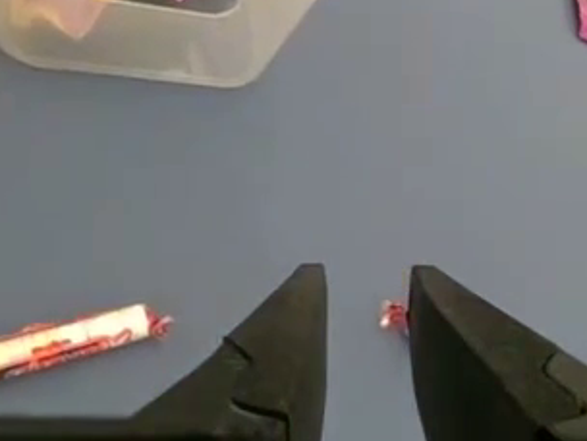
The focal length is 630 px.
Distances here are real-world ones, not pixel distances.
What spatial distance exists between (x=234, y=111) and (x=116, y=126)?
55 mm

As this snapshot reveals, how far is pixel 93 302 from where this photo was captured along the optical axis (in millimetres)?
232

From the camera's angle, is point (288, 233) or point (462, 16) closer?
point (288, 233)

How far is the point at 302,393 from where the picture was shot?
67 millimetres

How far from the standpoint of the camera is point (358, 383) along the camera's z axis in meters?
0.254

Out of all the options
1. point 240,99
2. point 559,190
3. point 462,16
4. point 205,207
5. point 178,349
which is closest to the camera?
point 178,349

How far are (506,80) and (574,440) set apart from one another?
1.147ft

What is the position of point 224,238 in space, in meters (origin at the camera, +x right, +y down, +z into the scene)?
(-0.028, 0.007, 0.262)

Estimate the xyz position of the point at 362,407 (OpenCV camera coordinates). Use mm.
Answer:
(27, 73, 250)

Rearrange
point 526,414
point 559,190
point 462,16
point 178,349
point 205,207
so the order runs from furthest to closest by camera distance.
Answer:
point 462,16, point 559,190, point 205,207, point 178,349, point 526,414

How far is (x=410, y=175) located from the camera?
0.311 meters

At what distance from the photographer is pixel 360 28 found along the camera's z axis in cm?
34.6

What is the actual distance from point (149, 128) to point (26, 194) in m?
0.059

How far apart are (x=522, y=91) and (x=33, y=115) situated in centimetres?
27.3

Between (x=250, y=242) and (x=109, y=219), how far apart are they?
2.26 inches

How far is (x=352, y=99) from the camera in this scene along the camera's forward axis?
320 millimetres

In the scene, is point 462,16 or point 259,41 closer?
point 259,41

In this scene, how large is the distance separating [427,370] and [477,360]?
0.067 feet

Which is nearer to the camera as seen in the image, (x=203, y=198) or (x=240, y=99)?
(x=203, y=198)

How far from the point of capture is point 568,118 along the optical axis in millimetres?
375

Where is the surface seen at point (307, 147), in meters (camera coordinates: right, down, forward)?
(0.007, -0.035, 0.297)

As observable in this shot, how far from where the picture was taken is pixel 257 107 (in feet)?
0.975

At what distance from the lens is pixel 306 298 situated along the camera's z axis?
0.089 m
